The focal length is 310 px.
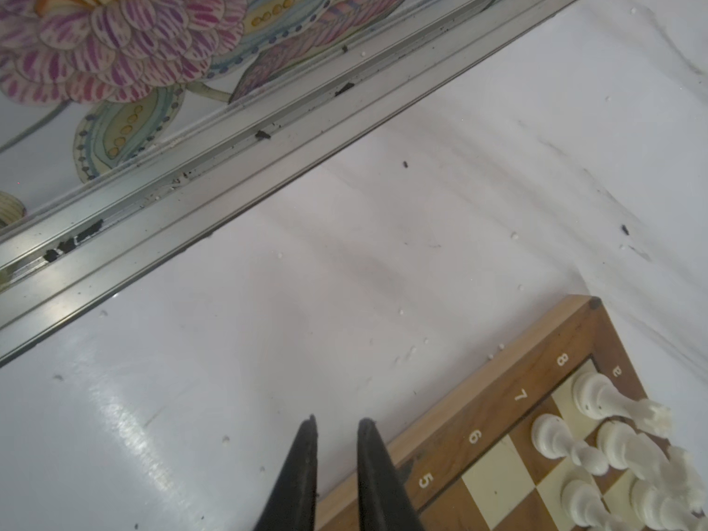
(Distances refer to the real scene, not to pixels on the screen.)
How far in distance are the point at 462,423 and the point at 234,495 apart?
0.308ft

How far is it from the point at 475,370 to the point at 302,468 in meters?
0.103

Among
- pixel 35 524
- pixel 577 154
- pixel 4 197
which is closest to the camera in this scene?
pixel 35 524

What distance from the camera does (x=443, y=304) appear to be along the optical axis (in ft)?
0.479

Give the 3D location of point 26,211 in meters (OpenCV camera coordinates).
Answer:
(-0.156, -0.024, 0.142)

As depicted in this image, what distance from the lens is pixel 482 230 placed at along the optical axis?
5.96 inches

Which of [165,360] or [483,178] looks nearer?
[165,360]

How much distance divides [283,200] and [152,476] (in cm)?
10.8

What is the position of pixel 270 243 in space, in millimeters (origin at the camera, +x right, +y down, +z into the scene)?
(-34, -8, 126)

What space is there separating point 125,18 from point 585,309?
8.16 inches

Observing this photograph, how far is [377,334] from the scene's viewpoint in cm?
13.7

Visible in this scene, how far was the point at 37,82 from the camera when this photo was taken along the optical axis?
3.68 inches

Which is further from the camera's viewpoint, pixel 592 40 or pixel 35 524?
pixel 592 40

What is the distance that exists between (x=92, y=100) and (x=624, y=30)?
0.262 m

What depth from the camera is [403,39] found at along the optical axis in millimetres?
196

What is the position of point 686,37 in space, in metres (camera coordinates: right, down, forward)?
(0.192, -0.124, 0.189)

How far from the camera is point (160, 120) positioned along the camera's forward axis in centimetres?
14.6

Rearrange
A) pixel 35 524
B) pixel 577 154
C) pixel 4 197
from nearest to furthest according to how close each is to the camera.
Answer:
pixel 35 524 → pixel 4 197 → pixel 577 154

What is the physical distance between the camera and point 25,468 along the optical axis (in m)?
0.103

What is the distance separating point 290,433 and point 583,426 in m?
0.131

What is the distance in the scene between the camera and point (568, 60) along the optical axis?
167 millimetres

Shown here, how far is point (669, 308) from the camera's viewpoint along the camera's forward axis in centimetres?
18.1

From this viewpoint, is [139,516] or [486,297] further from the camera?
[486,297]
